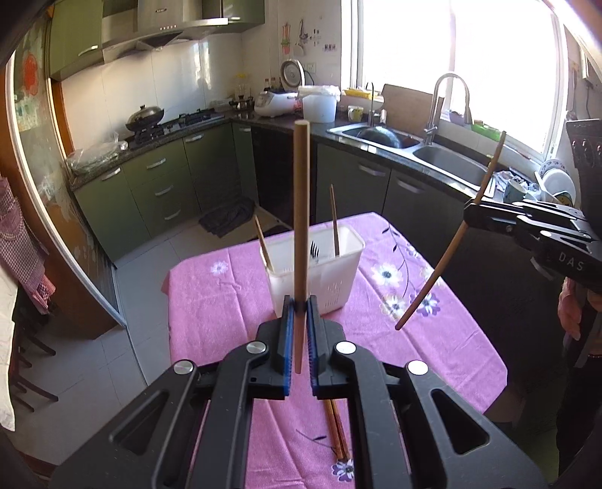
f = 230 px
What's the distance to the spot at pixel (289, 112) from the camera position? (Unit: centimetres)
134.9 centimetres
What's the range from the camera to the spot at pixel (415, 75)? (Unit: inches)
39.2 inches
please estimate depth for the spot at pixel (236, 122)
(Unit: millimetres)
1458 millimetres
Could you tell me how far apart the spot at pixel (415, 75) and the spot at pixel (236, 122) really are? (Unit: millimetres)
1263 millimetres
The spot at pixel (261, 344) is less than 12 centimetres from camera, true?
yes
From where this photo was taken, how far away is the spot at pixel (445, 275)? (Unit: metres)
0.809 metres
